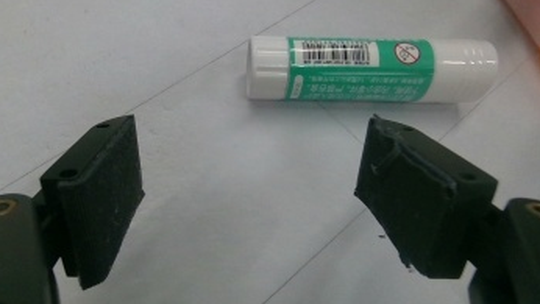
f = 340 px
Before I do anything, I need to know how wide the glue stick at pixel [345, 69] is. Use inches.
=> ~0.9 inches
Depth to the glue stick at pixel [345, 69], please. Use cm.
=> ~12.9 centimeters
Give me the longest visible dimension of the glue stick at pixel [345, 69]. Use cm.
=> ~9.7 centimeters
